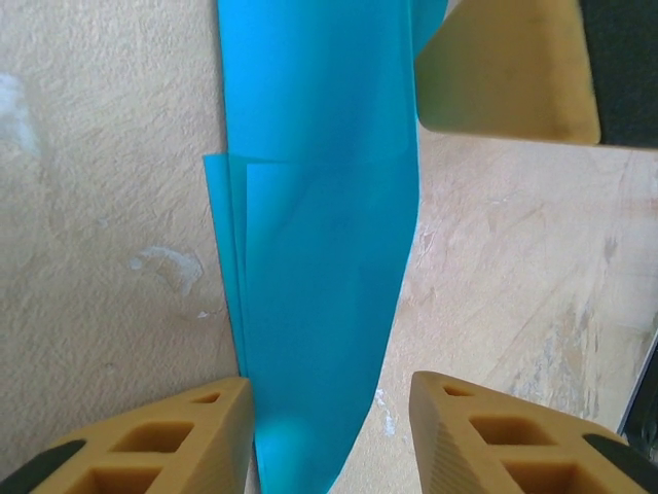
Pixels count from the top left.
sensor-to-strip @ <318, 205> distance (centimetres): 9.4
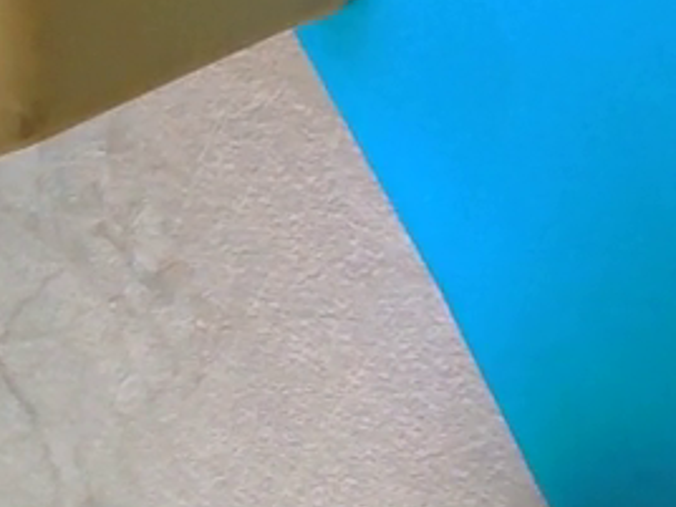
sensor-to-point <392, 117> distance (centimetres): 9.2
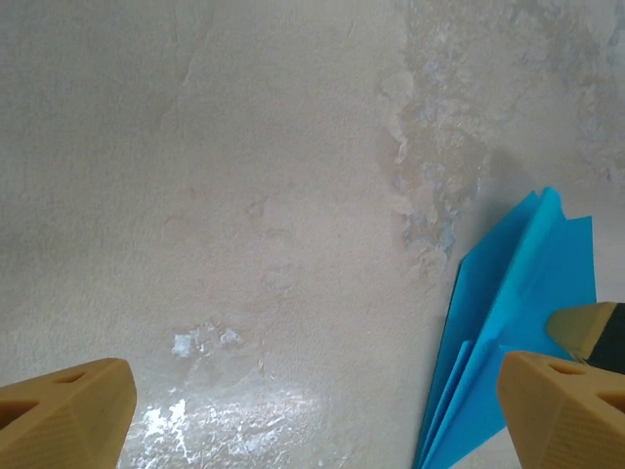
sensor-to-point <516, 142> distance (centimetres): 25.9
